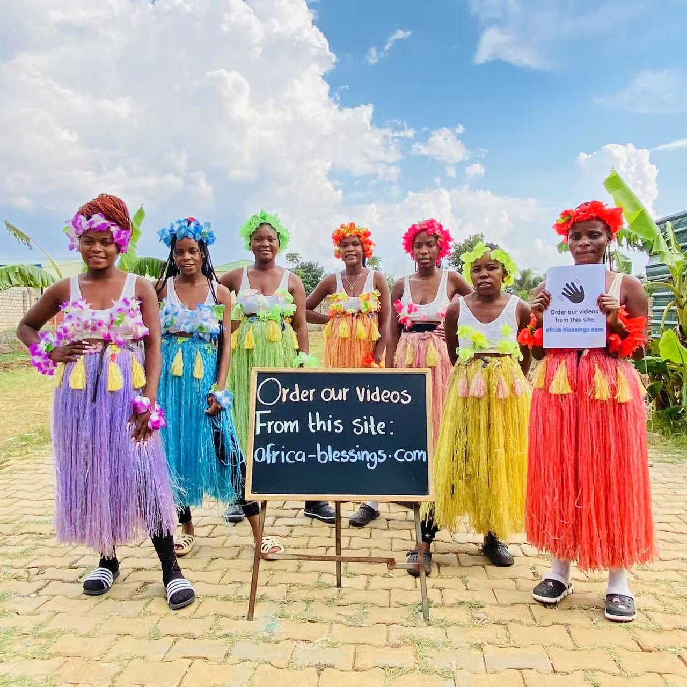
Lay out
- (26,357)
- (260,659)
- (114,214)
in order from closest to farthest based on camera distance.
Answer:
1. (260,659)
2. (114,214)
3. (26,357)

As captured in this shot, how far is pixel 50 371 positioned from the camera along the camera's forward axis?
9.84 feet

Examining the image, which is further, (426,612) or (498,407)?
(498,407)

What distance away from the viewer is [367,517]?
4285 mm

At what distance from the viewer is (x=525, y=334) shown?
3.10 m

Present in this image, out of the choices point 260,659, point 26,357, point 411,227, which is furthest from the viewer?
point 26,357

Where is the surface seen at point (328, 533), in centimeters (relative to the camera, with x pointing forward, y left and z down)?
(409, 11, 135)

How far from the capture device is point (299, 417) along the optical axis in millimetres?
3094

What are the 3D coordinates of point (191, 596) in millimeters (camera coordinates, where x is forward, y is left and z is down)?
(3014, 797, 1327)

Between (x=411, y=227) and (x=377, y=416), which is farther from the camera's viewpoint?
(x=411, y=227)

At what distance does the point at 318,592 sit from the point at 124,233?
2201 mm

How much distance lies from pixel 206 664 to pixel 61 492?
1.18 meters

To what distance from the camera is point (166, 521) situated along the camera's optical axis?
3.01 meters

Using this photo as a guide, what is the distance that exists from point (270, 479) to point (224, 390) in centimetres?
73

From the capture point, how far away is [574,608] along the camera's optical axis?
298 cm

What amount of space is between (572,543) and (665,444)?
4905 millimetres

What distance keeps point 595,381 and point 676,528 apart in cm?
218

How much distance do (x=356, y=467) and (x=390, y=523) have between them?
1.45 meters

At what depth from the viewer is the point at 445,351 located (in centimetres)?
432

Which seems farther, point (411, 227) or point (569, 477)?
point (411, 227)

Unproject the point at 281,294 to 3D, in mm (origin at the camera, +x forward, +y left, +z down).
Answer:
(4148, 449, -355)

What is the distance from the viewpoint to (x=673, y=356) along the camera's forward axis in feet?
21.0

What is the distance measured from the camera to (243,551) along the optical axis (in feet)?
12.4
